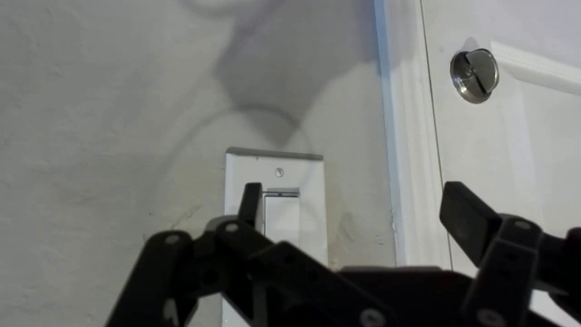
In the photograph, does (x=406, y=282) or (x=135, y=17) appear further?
(x=135, y=17)

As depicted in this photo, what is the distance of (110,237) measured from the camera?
205mm

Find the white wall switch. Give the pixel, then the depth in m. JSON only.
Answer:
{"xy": [283, 215], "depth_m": 0.242}

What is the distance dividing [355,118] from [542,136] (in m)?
0.290

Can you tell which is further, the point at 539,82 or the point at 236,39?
the point at 539,82

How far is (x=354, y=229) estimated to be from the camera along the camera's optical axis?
271 mm

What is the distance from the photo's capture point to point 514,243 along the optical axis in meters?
0.102

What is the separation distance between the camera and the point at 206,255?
0.110 meters

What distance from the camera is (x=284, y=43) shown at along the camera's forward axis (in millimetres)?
282

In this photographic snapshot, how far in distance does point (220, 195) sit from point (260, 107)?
2.97 inches

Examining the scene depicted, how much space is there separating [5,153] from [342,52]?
0.258m

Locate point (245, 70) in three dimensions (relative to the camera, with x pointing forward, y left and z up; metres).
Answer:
(0.263, 0.037, 0.074)

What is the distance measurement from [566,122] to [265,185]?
17.63 inches

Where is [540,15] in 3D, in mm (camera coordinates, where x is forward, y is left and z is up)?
(486, -361, 218)

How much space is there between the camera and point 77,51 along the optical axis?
0.219 metres

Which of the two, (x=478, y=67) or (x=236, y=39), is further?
(x=478, y=67)

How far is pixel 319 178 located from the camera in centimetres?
26.3

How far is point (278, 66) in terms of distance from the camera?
0.275m
